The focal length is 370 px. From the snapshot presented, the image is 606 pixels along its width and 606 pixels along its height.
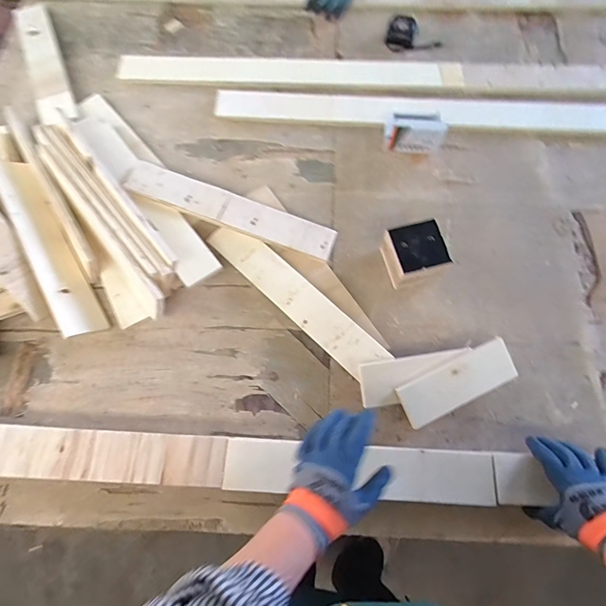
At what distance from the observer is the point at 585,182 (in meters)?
0.759

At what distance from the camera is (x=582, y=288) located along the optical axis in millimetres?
695

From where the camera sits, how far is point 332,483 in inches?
16.94

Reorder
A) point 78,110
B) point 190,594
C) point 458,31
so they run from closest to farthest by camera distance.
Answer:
1. point 190,594
2. point 78,110
3. point 458,31

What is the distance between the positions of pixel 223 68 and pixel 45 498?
949 mm

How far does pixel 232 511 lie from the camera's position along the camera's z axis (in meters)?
0.588

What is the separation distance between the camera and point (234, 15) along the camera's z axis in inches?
38.33

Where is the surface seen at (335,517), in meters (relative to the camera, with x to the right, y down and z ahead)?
(0.036, 0.241, 0.417)

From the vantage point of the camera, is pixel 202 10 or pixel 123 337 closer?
pixel 123 337

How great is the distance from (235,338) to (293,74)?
67.1 cm

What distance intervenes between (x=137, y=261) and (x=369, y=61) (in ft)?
2.343

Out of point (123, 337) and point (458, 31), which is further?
point (458, 31)

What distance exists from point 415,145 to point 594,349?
19.64 inches

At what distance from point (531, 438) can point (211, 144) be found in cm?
82.1

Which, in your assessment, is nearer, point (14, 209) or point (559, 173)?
point (14, 209)

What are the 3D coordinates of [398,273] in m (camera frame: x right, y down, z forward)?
(0.168, -0.051, 0.653)

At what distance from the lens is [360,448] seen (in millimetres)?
456

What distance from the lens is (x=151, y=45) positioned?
908 mm

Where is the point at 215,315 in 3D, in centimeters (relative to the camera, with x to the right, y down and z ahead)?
(-16.1, 2.3, 68.6)

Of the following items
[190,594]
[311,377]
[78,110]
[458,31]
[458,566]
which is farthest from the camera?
[458,566]

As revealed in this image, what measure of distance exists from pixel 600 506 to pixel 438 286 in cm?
38.7

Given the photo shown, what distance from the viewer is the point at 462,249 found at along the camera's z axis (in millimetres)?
717

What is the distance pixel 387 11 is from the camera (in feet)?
3.097
